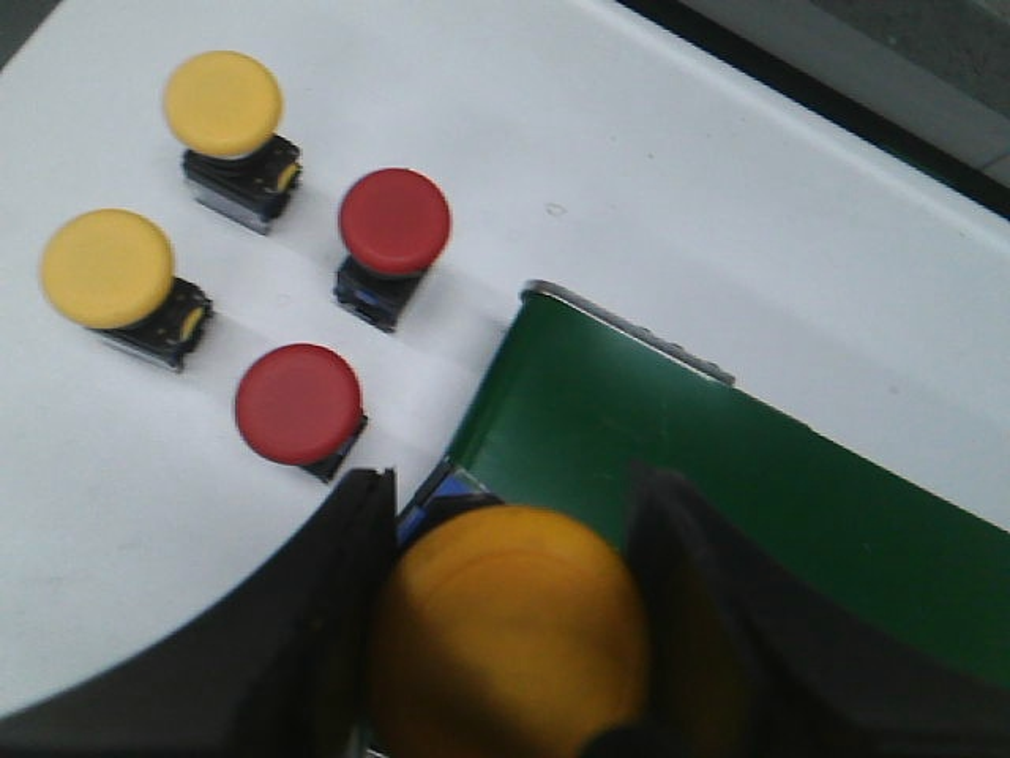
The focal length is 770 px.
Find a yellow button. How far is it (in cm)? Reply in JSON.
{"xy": [106, 264], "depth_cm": 23.9}
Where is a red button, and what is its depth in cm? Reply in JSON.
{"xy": [395, 213], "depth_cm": 26.1}
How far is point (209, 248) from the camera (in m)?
0.321
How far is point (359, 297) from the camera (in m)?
0.302
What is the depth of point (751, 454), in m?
0.269
